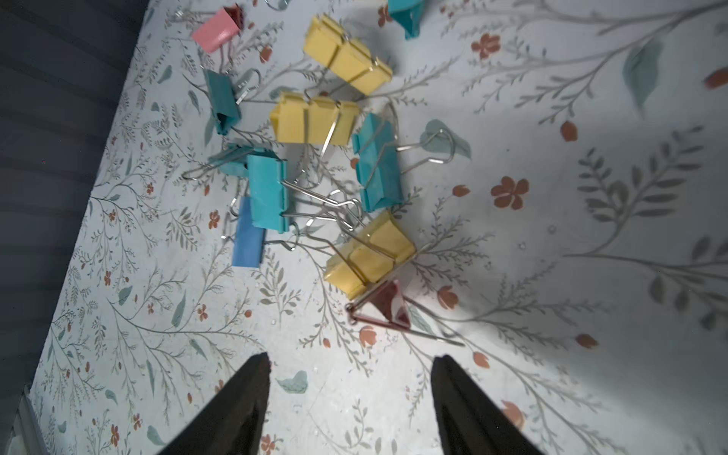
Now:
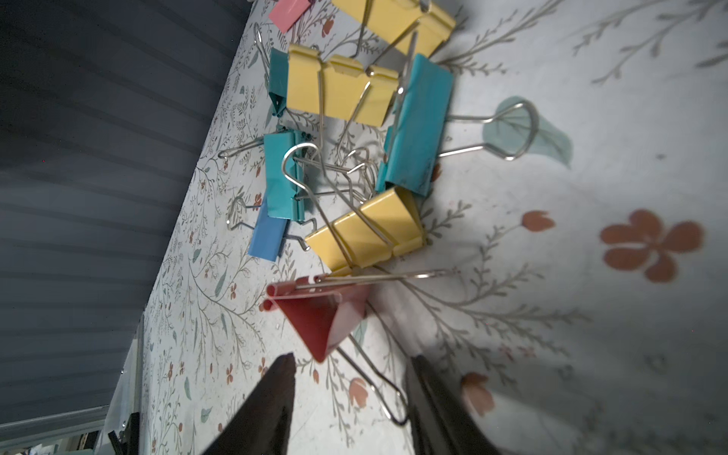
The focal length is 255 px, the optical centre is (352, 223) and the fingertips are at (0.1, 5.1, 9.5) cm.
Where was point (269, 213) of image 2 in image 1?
[253, 223]
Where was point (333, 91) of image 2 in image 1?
[314, 123]
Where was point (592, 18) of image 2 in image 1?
[467, 77]
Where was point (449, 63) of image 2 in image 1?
[388, 96]
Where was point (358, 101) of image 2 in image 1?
[332, 129]
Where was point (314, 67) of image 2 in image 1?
[301, 106]
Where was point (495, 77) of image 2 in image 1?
[421, 107]
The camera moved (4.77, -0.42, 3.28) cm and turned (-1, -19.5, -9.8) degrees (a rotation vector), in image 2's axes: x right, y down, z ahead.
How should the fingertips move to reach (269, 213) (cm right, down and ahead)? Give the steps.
In image 1: (253, 223)
Lens distortion: small
With the camera's turn undone = (253, 223) rotated by (1, 19.5, 9.8) degrees = (346, 210)
Disparity in x = 346 - 269 = 77 px
Pixels from centre = 346 - 352 = -6 px
Depth = (focal length * move right - pixels from centre * move ahead) / disparity = (255 * 4.77 - (-6) * 3.28) / 77 = (1216.35 - (-19.68)) / 77 = 1236.03 / 77 = 16.1 cm
Right of the camera = (x - centre x) * depth / focal length = (269 - 352) * 16.1 / 255 = -5.2 cm
Down from the camera = (y - centre y) * depth / focal length = (213 - 223) * 16.1 / 255 = -0.6 cm
Offset = (right, down, depth) - fingertips = (-5.2, -0.6, 16.1) - (0.1, 5.1, 9.5) = (-5.3, -5.7, 6.6) cm
Between the fingers? no
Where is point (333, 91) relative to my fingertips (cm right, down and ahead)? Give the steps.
In image 1: (314, 123)
Lens distortion: small
With the camera's turn undone = (314, 123) rotated by (1, 19.5, 9.8) degrees = (420, 118)
Disparity in x = 420 - 333 = 87 px
Pixels from centre = 420 - 352 = 68 px
Depth = (focal length * move right - pixels from centre * move ahead) / disparity = (255 * 4.77 - 68 * 3.28) / 87 = (1216.35 - 223.04) / 87 = 993.31 / 87 = 11.4 cm
Right of the camera ~ -0.9 cm
Down from the camera ~ -5.5 cm
Offset = (right, down, depth) - fingertips = (-0.9, -5.5, 11.4) - (0.1, 5.1, 9.5) = (-1.0, -10.6, 1.9) cm
Between the fingers? no
